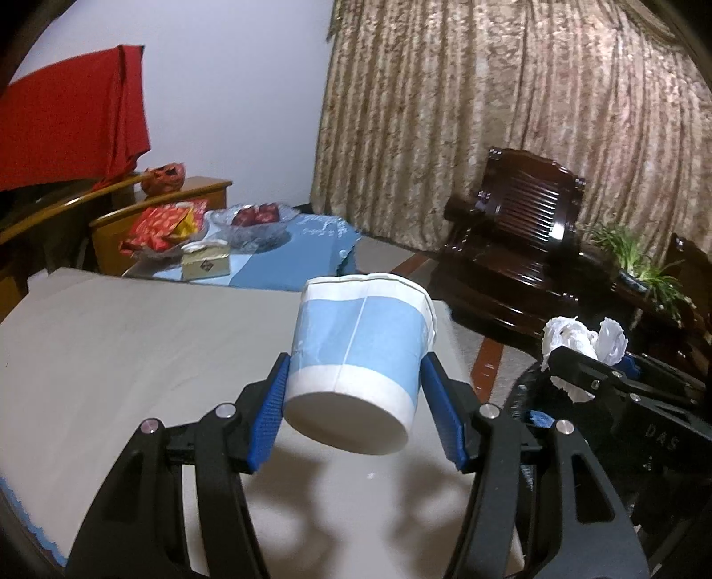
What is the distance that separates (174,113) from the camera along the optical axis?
110.3 cm

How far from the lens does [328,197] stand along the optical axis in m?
2.481

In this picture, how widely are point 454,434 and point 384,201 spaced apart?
2315 mm

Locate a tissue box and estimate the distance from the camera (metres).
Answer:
[206,263], 0.545 metres

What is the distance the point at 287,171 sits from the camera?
2.168m

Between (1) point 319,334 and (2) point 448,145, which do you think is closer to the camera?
(1) point 319,334

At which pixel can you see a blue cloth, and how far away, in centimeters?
(307, 263), 68.7 centimeters

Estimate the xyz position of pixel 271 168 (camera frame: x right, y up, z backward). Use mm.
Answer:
(-719, 1017, -2013)

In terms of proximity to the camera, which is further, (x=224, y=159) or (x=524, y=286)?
(x=224, y=159)

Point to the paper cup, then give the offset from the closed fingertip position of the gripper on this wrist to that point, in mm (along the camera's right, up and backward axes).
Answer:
(358,370), offset (0, 8, 39)

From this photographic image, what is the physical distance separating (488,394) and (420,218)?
1558mm

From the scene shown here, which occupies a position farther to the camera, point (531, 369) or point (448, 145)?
point (448, 145)

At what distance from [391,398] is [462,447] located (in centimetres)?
3.1

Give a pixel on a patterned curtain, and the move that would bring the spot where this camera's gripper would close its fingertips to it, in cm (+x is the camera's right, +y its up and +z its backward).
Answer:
(512, 125), offset (105.9, 118.5, -127.8)

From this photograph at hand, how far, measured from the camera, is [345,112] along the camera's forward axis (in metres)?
2.058

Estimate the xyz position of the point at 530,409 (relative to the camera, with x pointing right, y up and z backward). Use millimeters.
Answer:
(308, -209, -387)

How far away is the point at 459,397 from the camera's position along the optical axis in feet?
0.272

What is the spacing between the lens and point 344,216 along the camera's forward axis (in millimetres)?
2470

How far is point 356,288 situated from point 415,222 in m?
2.177

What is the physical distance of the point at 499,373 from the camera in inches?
42.39

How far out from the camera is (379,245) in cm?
221.4
